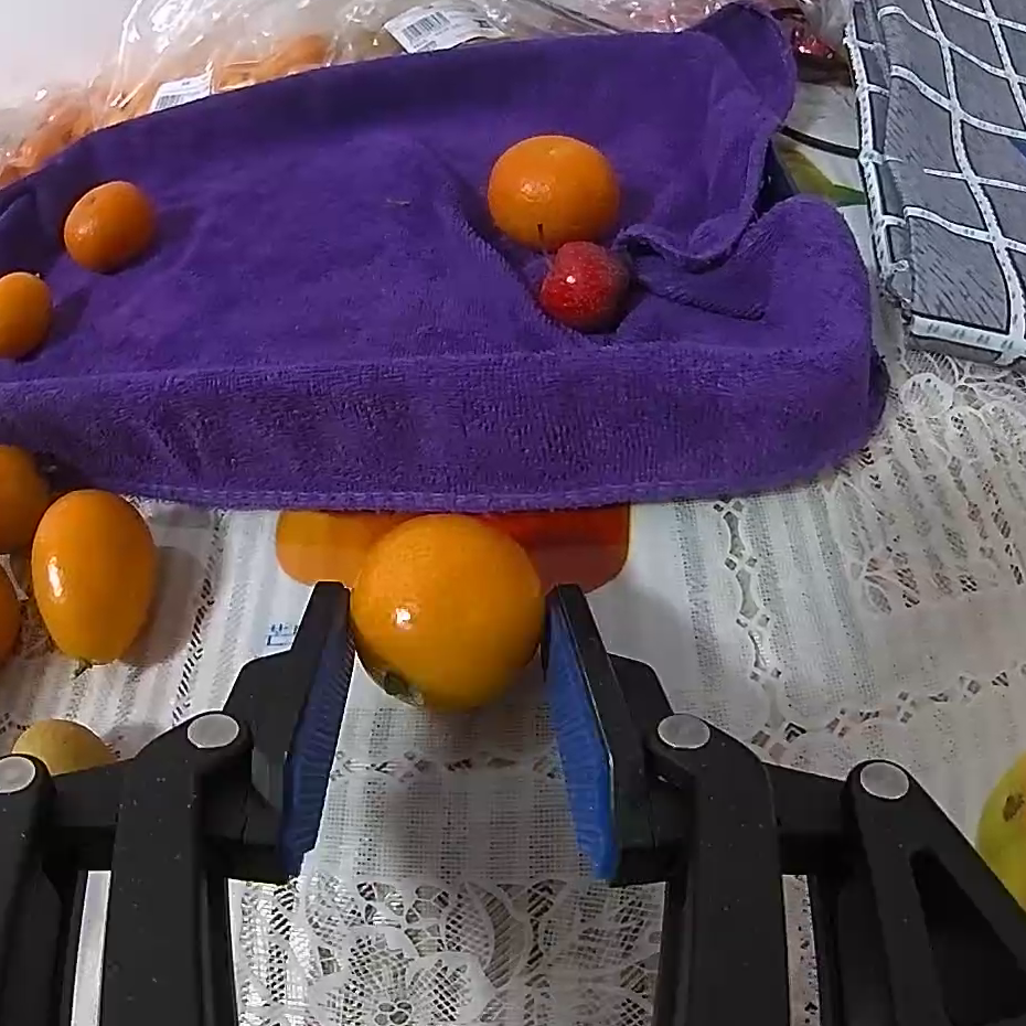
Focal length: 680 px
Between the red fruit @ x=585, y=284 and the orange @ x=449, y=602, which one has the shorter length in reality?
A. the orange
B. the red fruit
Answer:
B.
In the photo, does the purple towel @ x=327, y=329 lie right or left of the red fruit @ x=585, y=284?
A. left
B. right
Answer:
A.
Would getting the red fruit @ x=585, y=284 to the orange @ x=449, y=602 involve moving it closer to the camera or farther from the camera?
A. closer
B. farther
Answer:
A.
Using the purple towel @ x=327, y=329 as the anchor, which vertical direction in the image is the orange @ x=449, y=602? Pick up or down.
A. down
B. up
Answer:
A.
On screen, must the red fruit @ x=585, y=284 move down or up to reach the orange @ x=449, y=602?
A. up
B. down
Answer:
B.
